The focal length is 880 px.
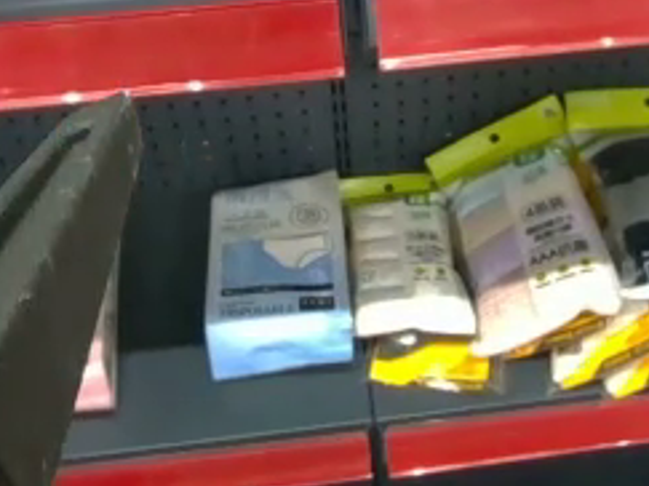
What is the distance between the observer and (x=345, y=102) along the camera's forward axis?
2.727 ft

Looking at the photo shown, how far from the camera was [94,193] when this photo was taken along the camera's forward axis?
0.361 feet

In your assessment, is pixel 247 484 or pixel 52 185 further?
pixel 247 484

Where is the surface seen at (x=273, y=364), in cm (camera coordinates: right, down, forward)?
(-4.6, 10.1, 75.2)

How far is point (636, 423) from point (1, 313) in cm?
71.8

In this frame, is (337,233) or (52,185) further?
(337,233)

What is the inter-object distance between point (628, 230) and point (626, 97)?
161 millimetres

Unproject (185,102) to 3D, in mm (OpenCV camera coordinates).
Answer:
(-133, -130, 815)

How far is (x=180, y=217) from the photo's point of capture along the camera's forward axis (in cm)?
87.2

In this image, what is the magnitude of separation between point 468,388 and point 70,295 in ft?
2.173

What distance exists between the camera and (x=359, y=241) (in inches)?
31.55

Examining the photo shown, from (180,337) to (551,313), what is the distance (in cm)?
32.2

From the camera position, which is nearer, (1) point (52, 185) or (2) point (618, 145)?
(1) point (52, 185)

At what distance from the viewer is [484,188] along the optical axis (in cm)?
80.8

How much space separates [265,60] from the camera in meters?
0.405

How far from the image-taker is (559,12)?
39.9 centimetres

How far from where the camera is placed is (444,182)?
2.768 ft

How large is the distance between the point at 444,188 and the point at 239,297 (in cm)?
23.0

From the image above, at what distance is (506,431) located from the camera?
0.727 meters

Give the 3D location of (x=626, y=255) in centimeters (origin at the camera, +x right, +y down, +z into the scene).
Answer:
(24.0, 1.0, 70.0)

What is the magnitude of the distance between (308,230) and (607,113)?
302 mm
